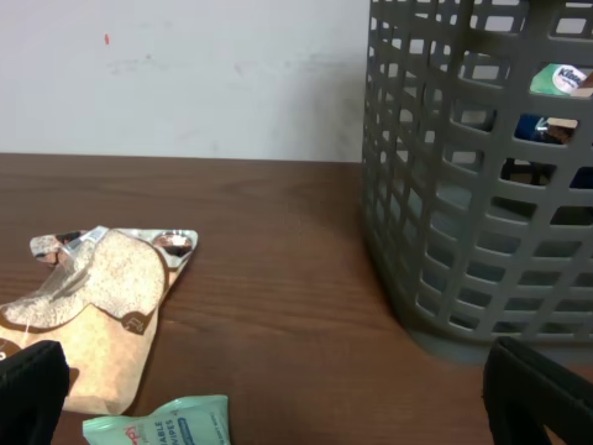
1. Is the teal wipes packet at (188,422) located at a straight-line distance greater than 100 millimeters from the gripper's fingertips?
yes
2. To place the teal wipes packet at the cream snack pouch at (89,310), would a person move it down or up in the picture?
up
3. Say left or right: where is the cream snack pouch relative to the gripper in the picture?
left
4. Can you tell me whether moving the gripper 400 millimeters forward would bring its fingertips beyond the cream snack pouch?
yes
